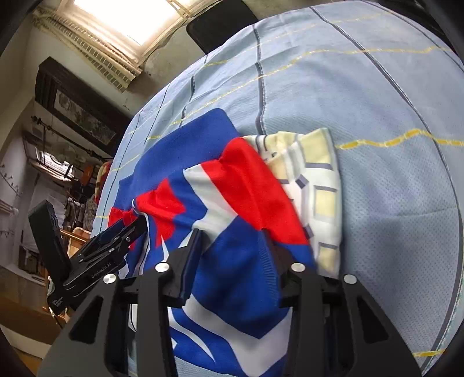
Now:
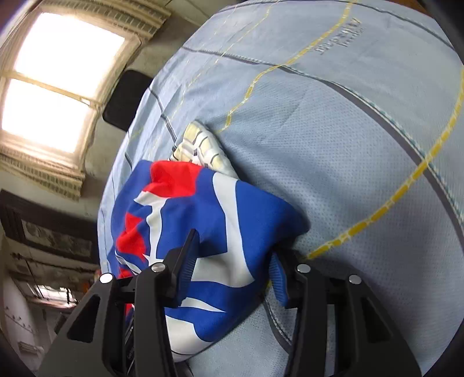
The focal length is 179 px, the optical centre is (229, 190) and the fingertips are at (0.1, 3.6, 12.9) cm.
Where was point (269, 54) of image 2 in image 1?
[423, 105]
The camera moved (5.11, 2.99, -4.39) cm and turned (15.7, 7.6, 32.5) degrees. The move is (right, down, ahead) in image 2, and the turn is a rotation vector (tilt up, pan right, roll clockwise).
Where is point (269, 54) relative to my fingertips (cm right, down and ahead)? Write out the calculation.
Match in image 1: (423, 105)
Lens distortion: too large to triangulate
Estimated depth ~ 15.5 cm
Right of the camera ~ 4.5 cm
Down from the camera ~ -15.3 cm
From the fingertips = (right, down, depth) - fingertips = (4.5, -15.3, 15.5) - (0.1, 3.6, 12.9) = (4.4, -18.9, 2.6) cm
Between the fingers? no
